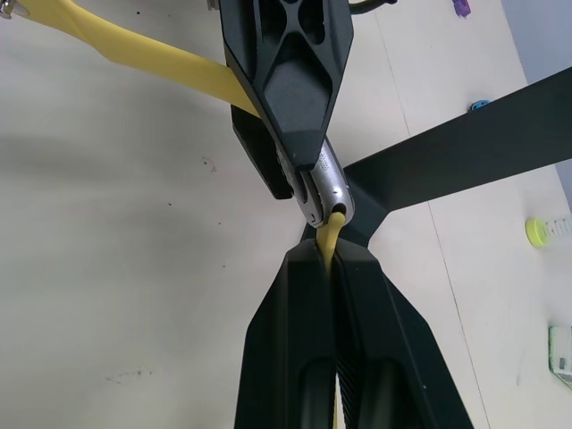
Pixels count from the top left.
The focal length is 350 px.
Straight-line distance, the point at x=120, y=394 to the strap at pixel x=333, y=234?
(A) 12.8 cm (B) 6.5 cm (C) 3.3 cm (D) 1.7 cm
(A) 12.8 cm
Is the strap at pixel x=333, y=234 more than 20 cm from where the picture was taken?
(A) Yes (B) No
(B) No
Give me the depth of the point at x=142, y=13.
(A) 72.8 cm (B) 47.2 cm (C) 19.9 cm (D) 30.6 cm
(C) 19.9 cm
The point at x=92, y=167 is how far from the camera?
(A) 16.4 cm (B) 28.4 cm
(A) 16.4 cm
The point at x=74, y=17 or the point at x=112, y=257, which one's closer?
(A) the point at x=112, y=257 (B) the point at x=74, y=17
(B) the point at x=74, y=17
